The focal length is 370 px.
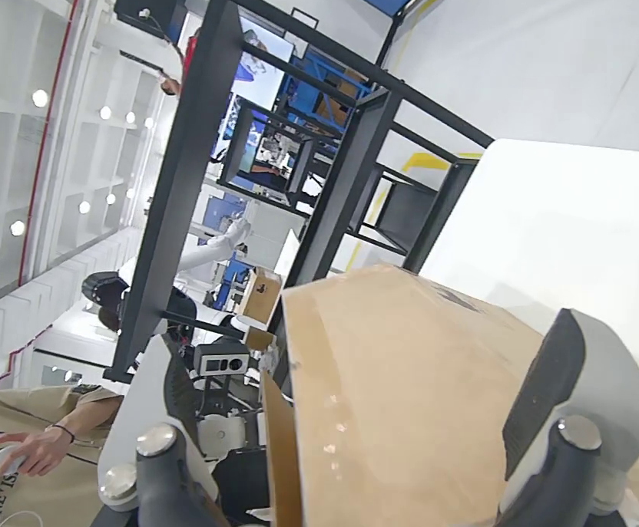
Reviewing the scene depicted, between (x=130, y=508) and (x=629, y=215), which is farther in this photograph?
(x=629, y=215)

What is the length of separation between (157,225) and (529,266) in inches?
25.56

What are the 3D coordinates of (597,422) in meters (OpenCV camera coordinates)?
(0.056, 0.033, 0.065)

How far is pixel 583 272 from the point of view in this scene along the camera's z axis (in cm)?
33.2

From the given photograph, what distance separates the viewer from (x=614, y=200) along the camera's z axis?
322mm

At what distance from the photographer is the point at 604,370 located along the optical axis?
0.226ft

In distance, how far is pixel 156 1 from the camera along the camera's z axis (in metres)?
3.252

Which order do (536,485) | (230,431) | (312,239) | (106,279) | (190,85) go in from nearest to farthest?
(536,485) < (230,431) < (190,85) < (312,239) < (106,279)

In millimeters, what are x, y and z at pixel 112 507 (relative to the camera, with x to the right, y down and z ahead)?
(-41, 48, 74)

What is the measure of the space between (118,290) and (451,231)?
4.917 ft

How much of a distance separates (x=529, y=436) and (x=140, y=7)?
13.473 feet

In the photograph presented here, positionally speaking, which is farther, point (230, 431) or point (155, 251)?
point (155, 251)

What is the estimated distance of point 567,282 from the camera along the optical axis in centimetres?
34.6

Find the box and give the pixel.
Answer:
(416, 413)

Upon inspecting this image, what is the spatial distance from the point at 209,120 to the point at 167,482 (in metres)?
0.879

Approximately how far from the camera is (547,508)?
0.054m

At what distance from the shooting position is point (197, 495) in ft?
0.233

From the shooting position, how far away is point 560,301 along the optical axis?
348 mm
